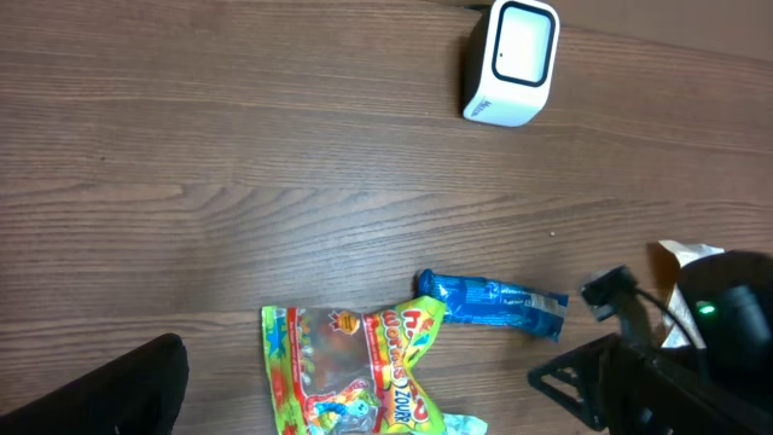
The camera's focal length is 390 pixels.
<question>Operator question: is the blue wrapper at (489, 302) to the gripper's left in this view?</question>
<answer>nope</answer>
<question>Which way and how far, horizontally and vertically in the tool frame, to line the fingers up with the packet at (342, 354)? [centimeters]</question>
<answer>4.2 left and 20.1 down</answer>
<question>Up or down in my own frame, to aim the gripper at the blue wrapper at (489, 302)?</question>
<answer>down</answer>
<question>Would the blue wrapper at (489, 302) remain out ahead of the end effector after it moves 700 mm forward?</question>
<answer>nope</answer>
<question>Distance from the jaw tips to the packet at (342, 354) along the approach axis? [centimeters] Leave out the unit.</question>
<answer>20.0</answer>
